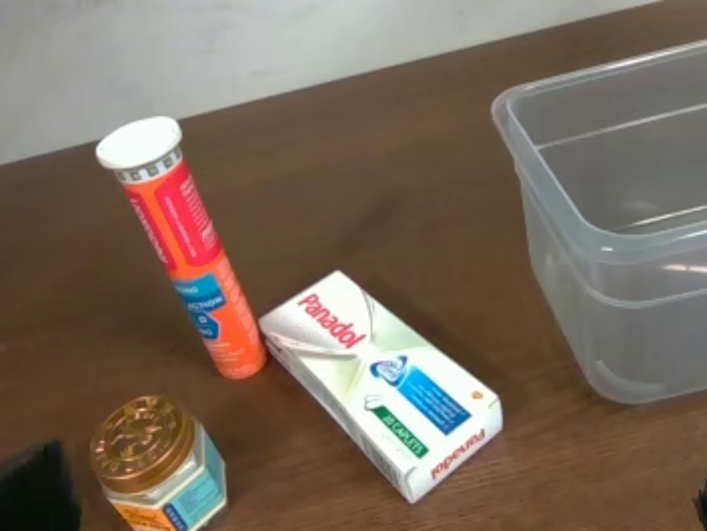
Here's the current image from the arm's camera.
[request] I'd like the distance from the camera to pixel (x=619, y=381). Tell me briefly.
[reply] Maybe 25.8 centimeters.
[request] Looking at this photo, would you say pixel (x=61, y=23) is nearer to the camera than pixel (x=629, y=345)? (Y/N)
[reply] N.
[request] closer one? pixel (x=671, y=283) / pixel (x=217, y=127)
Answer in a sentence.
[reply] Pretty sure it's pixel (x=671, y=283).
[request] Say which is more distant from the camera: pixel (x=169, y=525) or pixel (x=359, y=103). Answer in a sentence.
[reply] Pixel (x=359, y=103) sits farther back.
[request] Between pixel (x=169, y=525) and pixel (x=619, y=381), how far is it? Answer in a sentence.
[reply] I'd say 18.8 centimeters.
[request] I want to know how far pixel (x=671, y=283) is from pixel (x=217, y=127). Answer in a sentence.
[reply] It comes to 44.3 centimeters.
